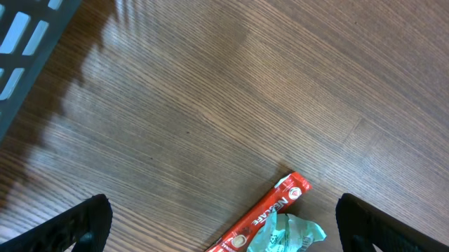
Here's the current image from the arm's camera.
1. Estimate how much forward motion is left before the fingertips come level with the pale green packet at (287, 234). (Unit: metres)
0.083 m.
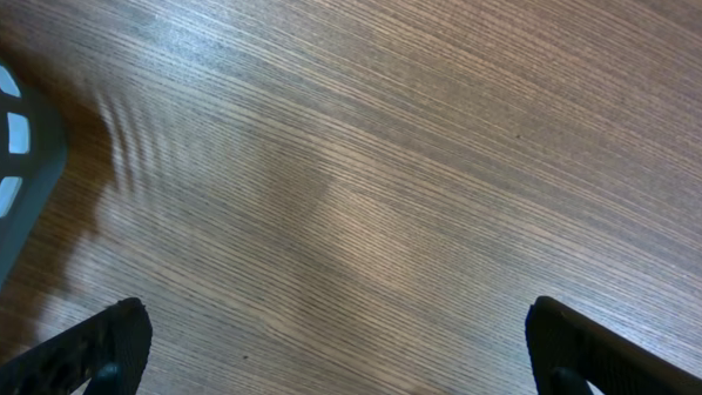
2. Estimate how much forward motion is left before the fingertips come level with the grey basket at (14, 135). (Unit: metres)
0.085 m.
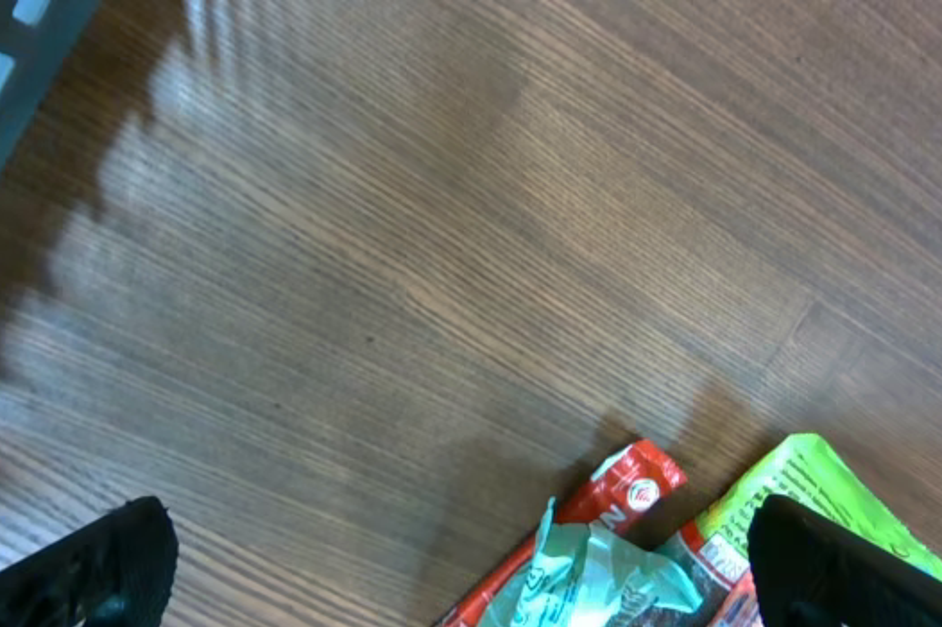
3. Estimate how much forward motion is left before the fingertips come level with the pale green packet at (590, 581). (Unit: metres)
0.081 m.
